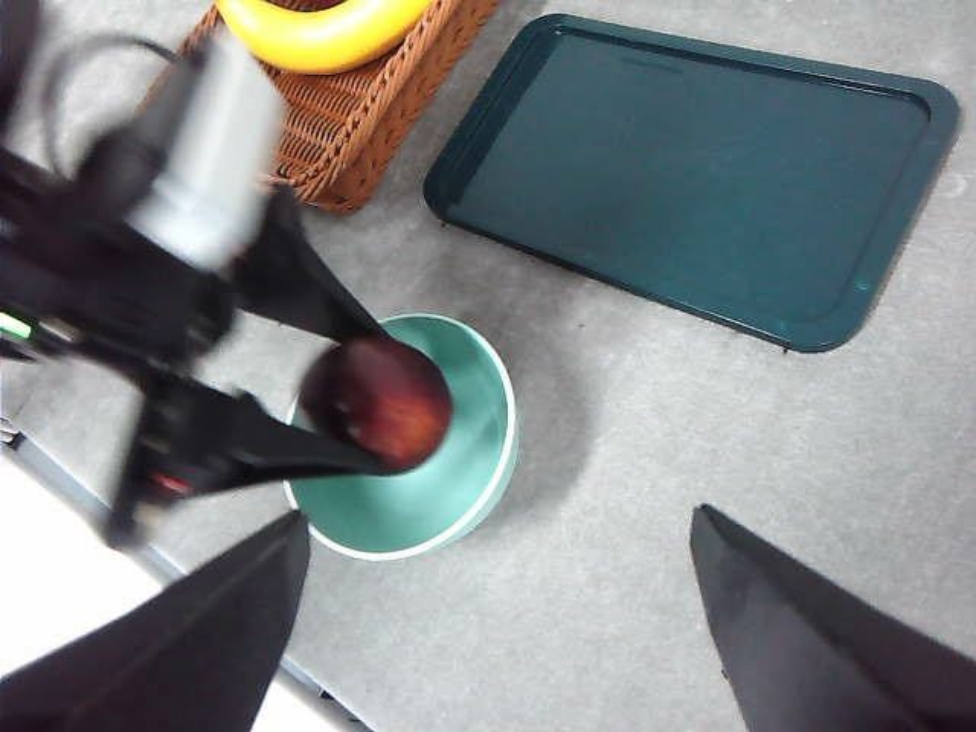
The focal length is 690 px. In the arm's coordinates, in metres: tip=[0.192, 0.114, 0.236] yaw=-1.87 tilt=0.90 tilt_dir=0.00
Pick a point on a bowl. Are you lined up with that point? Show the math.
Bowl: pixel (476, 443)
Where the gripper would land if it went straight down: (669, 644)
Offset right in the picture ≈ -0.084 m
Offset up in the picture ≈ 0.096 m
Picture right, in the arm's axes = (cos(yaw), sin(yaw)) = (cos(-1.87), sin(-1.87)) = (-0.295, -0.956)
Picture up, in the arm's axes = (-sin(yaw), cos(yaw)) = (0.956, -0.295)
Move = offset right * picture right + offset up * picture up = -0.084 * (-0.295, -0.956) + 0.096 * (0.956, -0.295) = (0.117, 0.052) m
Target = tip + move = (0.192, 0.114) + (0.117, 0.052) = (0.309, 0.166) m
Length of the move = sqrt(0.117^2 + 0.052^2) = 0.128 m
Lined up (within 0.02 m)? 0.128 >= 0.02, so no
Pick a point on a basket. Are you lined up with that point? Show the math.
Basket: pixel (368, 107)
Where the gripper would land if it went straight down: (669, 644)
Offset right in the picture ≈ -0.131 m
Offset up in the picture ≈ 0.288 m
Picture right, in the arm's axes = (cos(yaw), sin(yaw)) = (cos(-1.87), sin(-1.87)) = (-0.295, -0.956)
Picture up, in the arm's axes = (-sin(yaw), cos(yaw)) = (0.956, -0.295)
Move = offset right * picture right + offset up * picture up = -0.131 * (-0.295, -0.956) + 0.288 * (0.956, -0.295) = (0.314, 0.040) m
Target = tip + move = (0.192, 0.114) + (0.314, 0.040) = (0.506, 0.154) m
Length of the move = sqrt(0.314^2 + 0.040^2) = 0.317 m
Lined up (within 0.02 m)? 0.317 >= 0.02, so no
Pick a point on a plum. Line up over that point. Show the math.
Plum: pixel (377, 400)
Where the gripper would land if it went straight down: (669, 644)
Offset right in the picture ≈ -0.089 m
Offset up in the picture ≈ 0.081 m
Picture right, in the arm's axes = (cos(yaw), sin(yaw)) = (cos(-1.87), sin(-1.87)) = (-0.295, -0.956)
Picture up, in the arm's axes = (-sin(yaw), cos(yaw)) = (0.956, -0.295)
Move = offset right * picture right + offset up * picture up = -0.089 * (-0.295, -0.956) + 0.081 * (0.956, -0.295) = (0.104, 0.061) m
Target = tip + move = (0.192, 0.114) + (0.104, 0.061) = (0.296, 0.175) m
Length of the move = sqrt(0.104^2 + 0.061^2) = 0.121 m
Lined up to begin with (within 0.02 m)? 0.121 >= 0.02, so no
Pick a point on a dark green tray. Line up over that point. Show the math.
Dark green tray: pixel (687, 170)
Where the gripper would land if it went straight down: (669, 644)
Offset right in the picture ≈ 0.038 m
Offset up in the picture ≈ 0.245 m
Picture right, in the arm's axes = (cos(yaw), sin(yaw)) = (cos(-1.87), sin(-1.87)) = (-0.295, -0.956)
Picture up, in the arm's axes = (-sin(yaw), cos(yaw)) = (0.956, -0.295)
Move = offset right * picture right + offset up * picture up = 0.038 * (-0.295, -0.956) + 0.245 * (0.956, -0.295) = (0.223, -0.109) m
Target = tip + move = (0.192, 0.114) + (0.223, -0.109) = (0.415, 0.005) m
Length of the move = sqrt(0.223^2 + (-0.109)^2) = 0.248 m
Lined up to begin with (within 0.02 m)? 0.248 >= 0.02, so no
